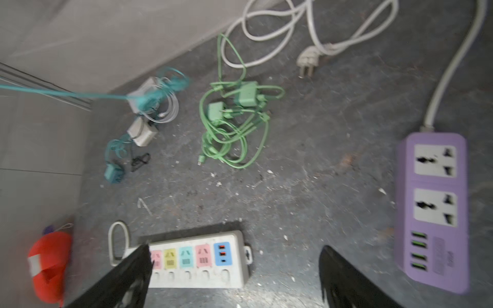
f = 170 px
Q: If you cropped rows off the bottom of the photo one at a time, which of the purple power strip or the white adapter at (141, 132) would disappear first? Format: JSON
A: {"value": "the purple power strip"}
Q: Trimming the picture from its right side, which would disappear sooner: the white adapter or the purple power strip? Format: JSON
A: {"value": "the purple power strip"}
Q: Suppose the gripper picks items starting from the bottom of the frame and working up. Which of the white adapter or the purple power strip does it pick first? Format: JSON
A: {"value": "the purple power strip"}
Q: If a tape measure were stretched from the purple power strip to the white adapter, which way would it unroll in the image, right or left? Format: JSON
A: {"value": "left"}
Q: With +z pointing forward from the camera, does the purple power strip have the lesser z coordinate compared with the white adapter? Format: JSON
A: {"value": "yes"}
